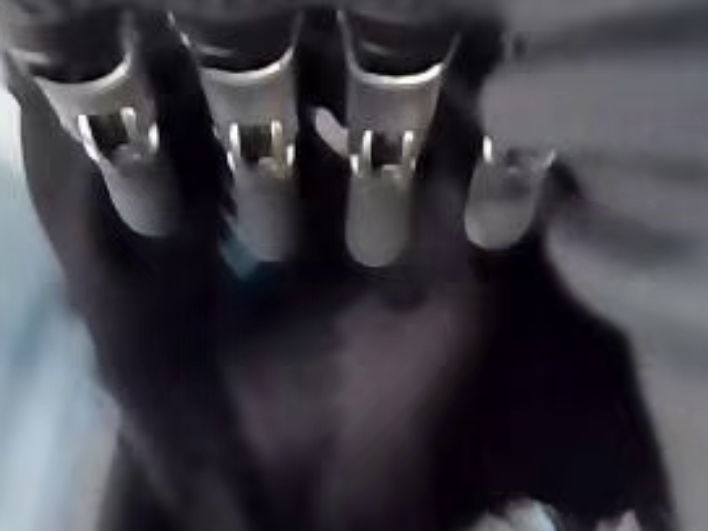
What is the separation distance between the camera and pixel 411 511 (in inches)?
5.09

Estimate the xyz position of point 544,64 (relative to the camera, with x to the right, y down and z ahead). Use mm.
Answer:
(13, -13, 58)

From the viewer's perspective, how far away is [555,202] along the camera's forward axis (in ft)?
0.235

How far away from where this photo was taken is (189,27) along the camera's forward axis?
0.087 m

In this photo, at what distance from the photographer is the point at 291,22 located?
90 millimetres

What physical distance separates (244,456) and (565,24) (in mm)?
89

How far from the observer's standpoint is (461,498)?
0.436ft

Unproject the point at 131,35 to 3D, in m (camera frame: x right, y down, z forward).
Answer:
(-0.023, -0.024, 0.090)

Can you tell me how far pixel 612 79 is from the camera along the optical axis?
5.4 cm

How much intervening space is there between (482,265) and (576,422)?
0.099ft

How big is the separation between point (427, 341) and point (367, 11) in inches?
2.63

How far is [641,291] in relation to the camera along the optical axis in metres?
0.063

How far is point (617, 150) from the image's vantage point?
0.057 m
